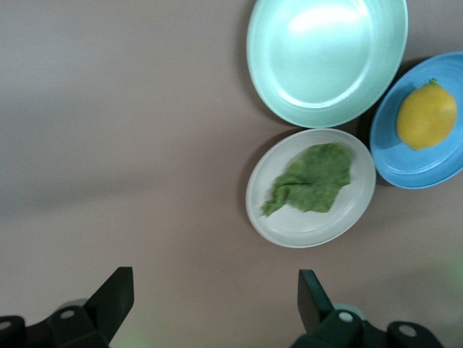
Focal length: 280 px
quick one: in the image, would the lemon go down or up to get to the green lettuce?
Answer: down
Which direction, right or left, gets the blue plate @ (407, 168) over to the green lettuce?
Answer: left
Sideways direction to move the gripper toward the lemon?
Answer: right
In the direction the gripper is pointing, would moving 0.5 m take the fingertips beyond the blue plate @ (407, 168)? (Y/N)
Answer: Y
